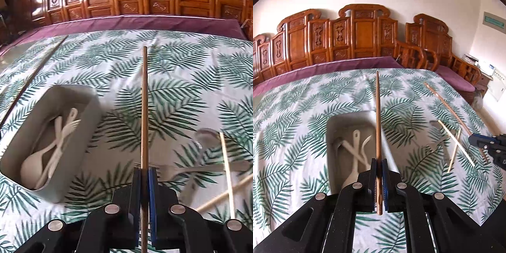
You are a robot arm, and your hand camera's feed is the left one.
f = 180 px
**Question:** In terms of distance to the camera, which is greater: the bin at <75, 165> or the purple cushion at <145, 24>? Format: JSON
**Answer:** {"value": "purple cushion"}

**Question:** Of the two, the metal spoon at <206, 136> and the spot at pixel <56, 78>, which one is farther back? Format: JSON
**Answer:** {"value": "spot at pixel <56, 78>"}

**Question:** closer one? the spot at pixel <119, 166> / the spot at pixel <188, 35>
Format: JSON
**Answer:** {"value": "spot at pixel <119, 166>"}

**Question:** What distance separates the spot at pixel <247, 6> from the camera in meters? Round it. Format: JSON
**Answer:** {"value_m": 0.72}

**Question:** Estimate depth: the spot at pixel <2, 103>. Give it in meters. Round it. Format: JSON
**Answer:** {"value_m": 0.46}

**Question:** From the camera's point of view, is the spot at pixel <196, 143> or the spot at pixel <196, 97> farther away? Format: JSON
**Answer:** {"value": "spot at pixel <196, 97>"}

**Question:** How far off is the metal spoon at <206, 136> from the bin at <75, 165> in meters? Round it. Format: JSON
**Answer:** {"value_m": 0.22}

